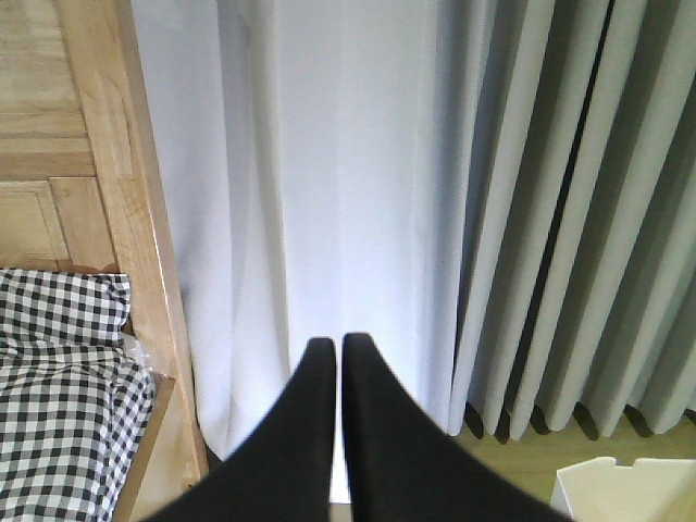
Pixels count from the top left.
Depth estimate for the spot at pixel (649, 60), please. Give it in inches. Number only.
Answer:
34.4
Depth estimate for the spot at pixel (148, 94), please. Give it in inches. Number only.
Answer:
30.9
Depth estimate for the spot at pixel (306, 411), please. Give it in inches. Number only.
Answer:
3.3
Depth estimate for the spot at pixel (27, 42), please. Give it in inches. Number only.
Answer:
25.0
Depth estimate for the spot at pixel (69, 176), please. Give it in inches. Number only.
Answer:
28.0
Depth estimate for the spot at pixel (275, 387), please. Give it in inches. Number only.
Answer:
36.8
